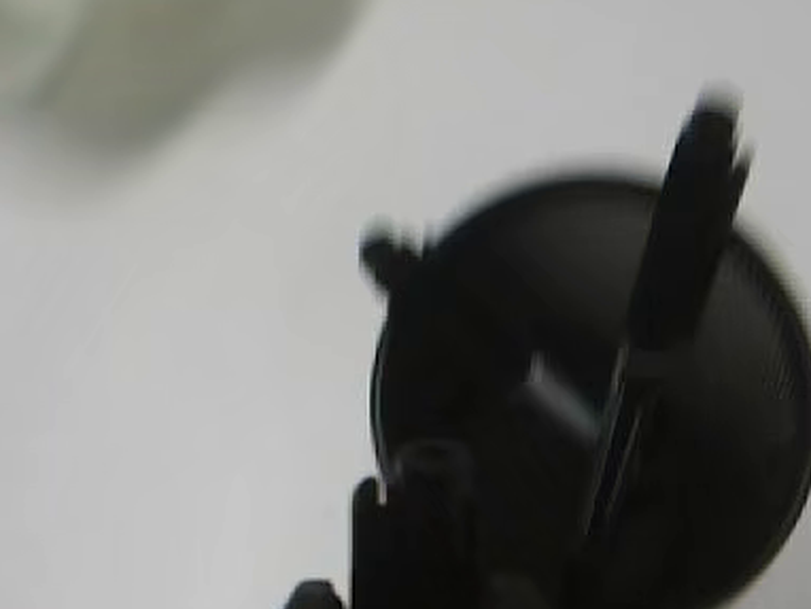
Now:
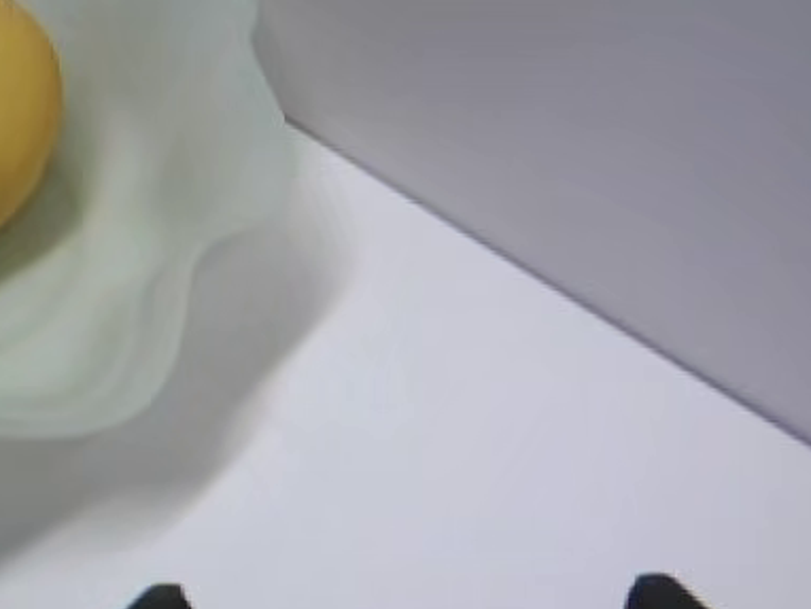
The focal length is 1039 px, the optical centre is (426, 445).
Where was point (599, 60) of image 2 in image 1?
out of view
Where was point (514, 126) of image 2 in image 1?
out of view
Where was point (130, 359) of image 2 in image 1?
out of view
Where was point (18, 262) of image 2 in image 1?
out of view
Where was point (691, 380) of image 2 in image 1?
out of view
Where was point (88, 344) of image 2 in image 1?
out of view
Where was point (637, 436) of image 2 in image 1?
out of view
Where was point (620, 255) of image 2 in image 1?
out of view
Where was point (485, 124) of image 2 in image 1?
out of view
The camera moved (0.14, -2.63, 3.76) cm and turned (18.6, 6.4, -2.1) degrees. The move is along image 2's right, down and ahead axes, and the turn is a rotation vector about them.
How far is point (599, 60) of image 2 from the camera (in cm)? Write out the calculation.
Match in image 1: out of view, so can't triangulate
Depth by eye ≈ 24.8 cm
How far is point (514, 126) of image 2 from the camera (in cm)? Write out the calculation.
Match in image 1: out of view, so can't triangulate
Depth by eye ≈ 28.3 cm
